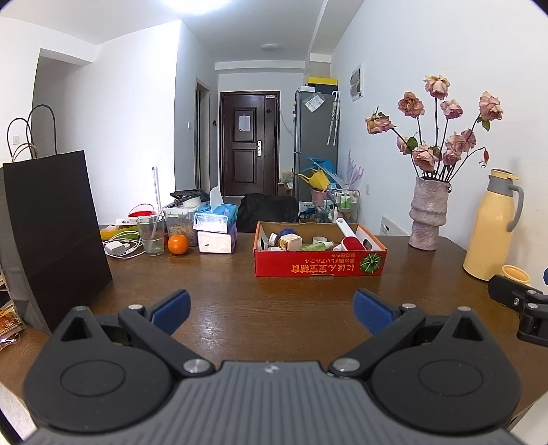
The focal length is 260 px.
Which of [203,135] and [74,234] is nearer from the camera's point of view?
[74,234]

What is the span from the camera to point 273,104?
455.1 centimetres

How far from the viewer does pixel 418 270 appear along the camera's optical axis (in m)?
0.629

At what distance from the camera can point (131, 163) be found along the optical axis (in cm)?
274.8

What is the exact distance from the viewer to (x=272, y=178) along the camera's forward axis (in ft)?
16.401

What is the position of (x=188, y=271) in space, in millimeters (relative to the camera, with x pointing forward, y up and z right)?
(625, -110, -217)

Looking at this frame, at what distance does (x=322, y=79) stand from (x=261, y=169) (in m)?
2.303

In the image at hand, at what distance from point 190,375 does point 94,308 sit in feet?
1.780

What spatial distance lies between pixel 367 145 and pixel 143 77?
8.712 feet

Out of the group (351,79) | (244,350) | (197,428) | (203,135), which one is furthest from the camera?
(203,135)

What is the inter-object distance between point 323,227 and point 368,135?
1644 mm

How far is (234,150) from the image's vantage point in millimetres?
4819

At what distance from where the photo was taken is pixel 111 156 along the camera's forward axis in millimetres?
2712

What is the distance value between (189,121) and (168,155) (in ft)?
2.415

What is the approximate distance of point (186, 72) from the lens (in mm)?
2785

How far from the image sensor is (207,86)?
12.313ft

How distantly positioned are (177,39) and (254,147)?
271.5 cm

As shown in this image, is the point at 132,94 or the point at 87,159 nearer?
the point at 132,94

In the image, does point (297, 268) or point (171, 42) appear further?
point (171, 42)

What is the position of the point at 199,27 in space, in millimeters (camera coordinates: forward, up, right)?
(2523, 2658, -980)

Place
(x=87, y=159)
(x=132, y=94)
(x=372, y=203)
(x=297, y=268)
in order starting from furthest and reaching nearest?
(x=87, y=159)
(x=132, y=94)
(x=372, y=203)
(x=297, y=268)

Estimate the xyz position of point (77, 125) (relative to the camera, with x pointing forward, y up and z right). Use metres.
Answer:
(2.553, 1.421, -2.688)

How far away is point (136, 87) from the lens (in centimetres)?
245.1
